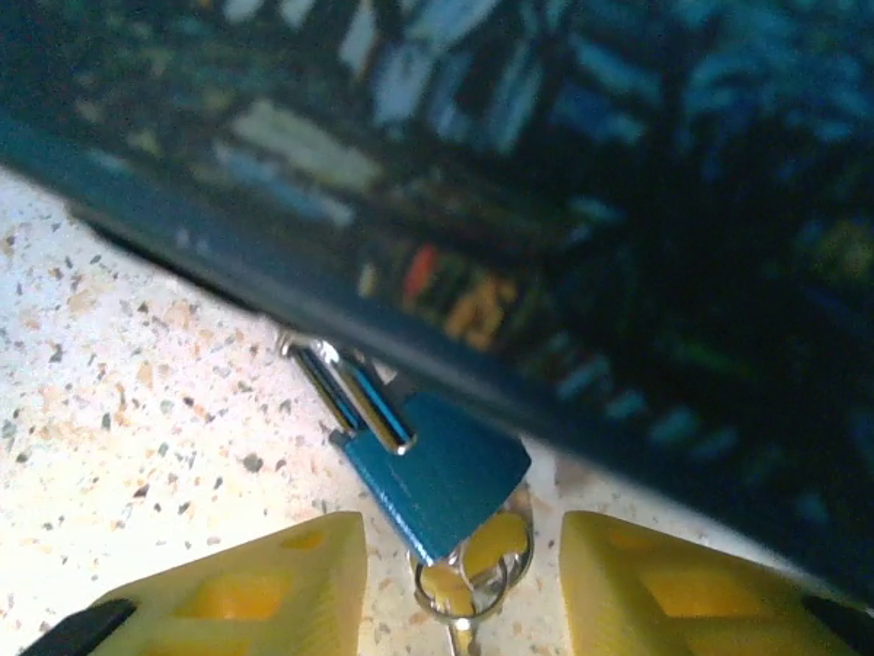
The alignment correction needed for the padlock at pixel (439, 475) in the gripper's frame is 0.4 cm left and 1.4 cm up.
